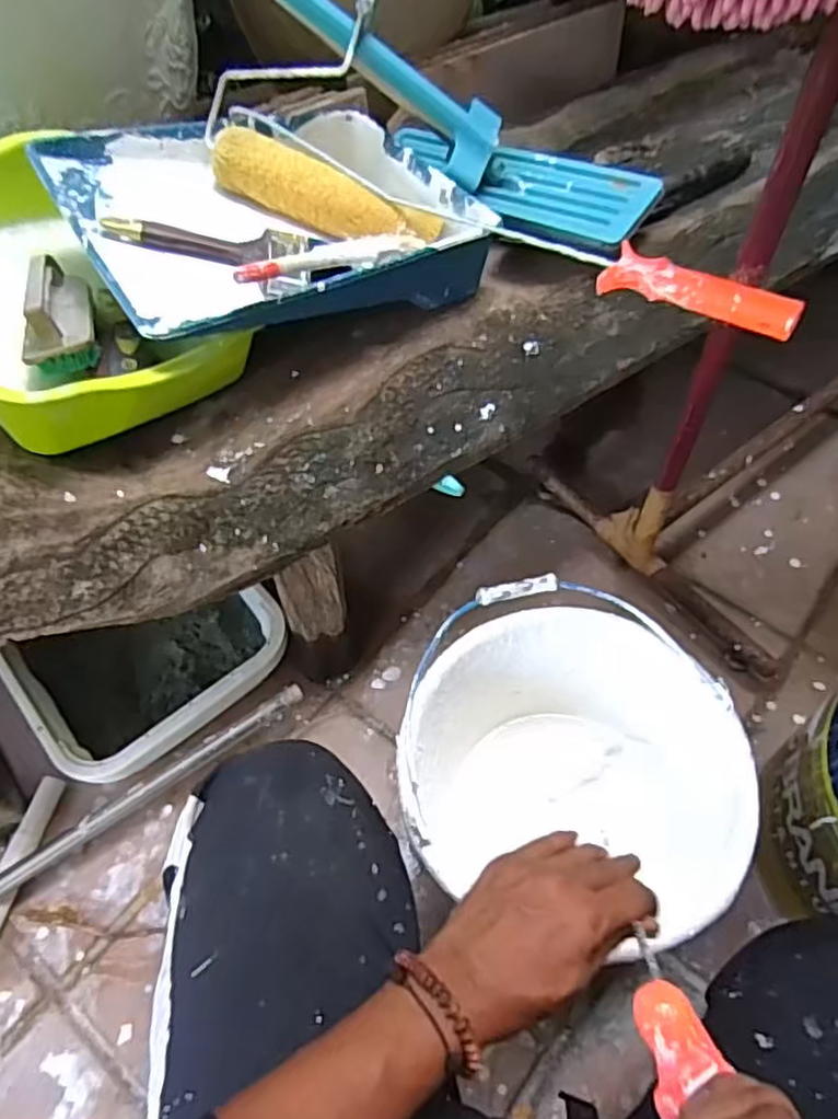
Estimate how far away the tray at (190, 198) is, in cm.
69.2
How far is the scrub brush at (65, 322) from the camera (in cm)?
62.1
